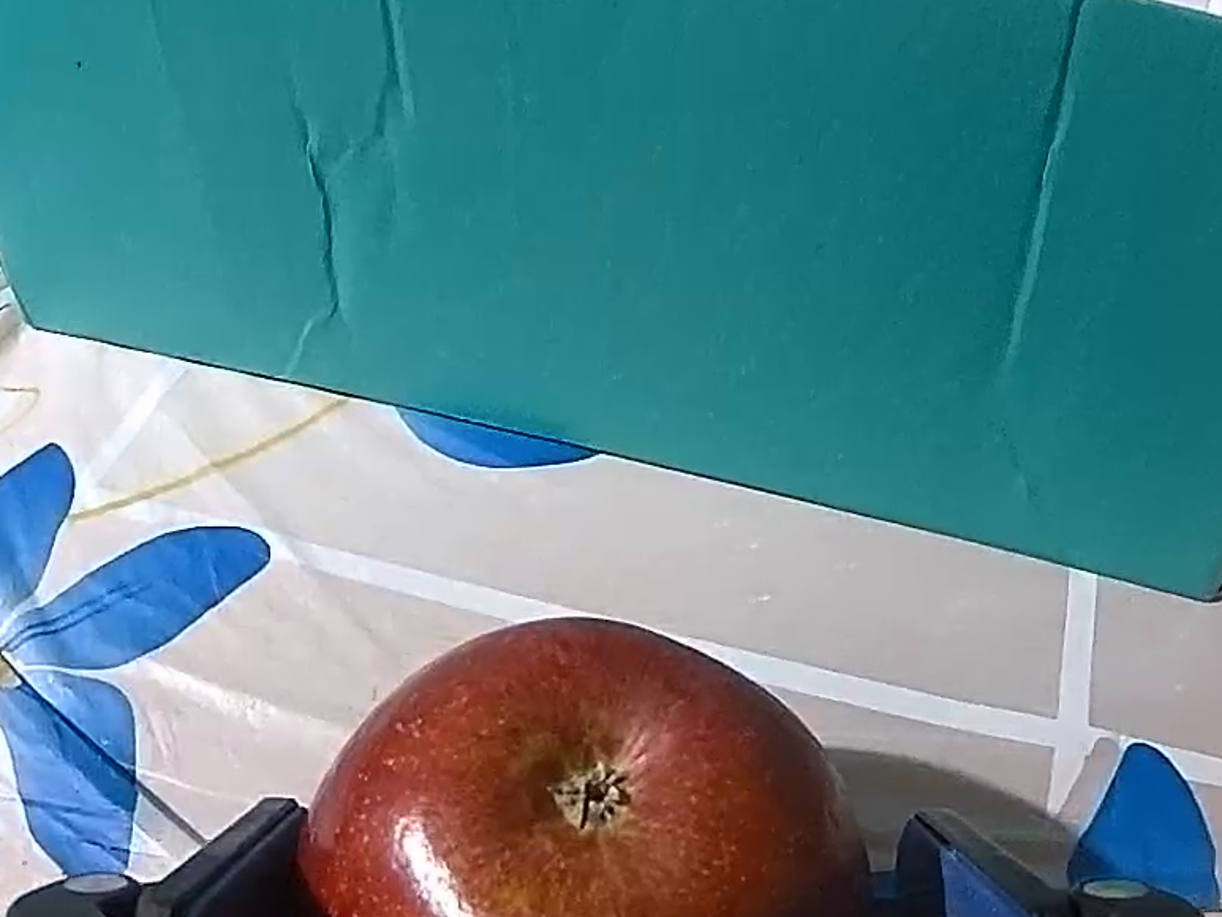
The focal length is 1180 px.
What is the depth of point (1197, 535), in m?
0.193
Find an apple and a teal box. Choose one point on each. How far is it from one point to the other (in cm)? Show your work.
Apple: at (582, 870), depth ≈ 10.5 cm
Teal box: at (933, 136), depth ≈ 15.8 cm
Gap across the image ≈ 10.1 cm
Depth gap = 15.8 - 10.5 = 5.3 cm
Total distance = sqrt(gap across the image^2 + depth gap^2) = sqrt(10.1^2 + 5.3^2) = 11.4 cm
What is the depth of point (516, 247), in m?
0.200
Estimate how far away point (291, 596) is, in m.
0.213
